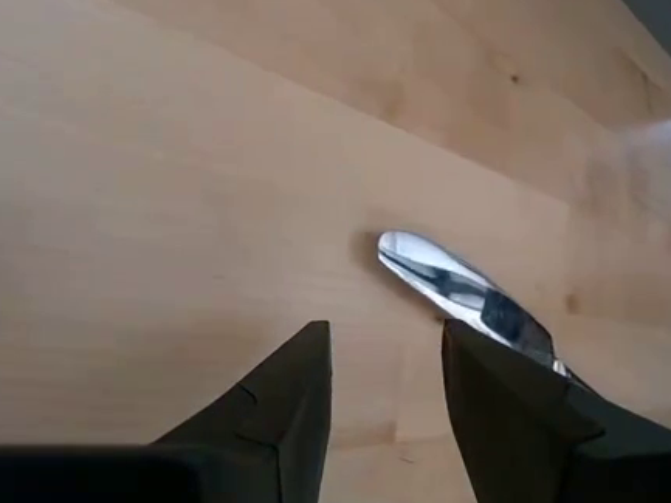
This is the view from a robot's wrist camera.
> Which object lies further away from the lens, the spot at (519,223) or the spot at (375,296)?
The spot at (519,223)
> How far away from the viewer does the spot at (414,25) sit? (Unit: inches)
Approximately 6.1 in
> From the camera's point of view, which is nearer: the spot at (476,236) or the spot at (24,375)?
The spot at (24,375)
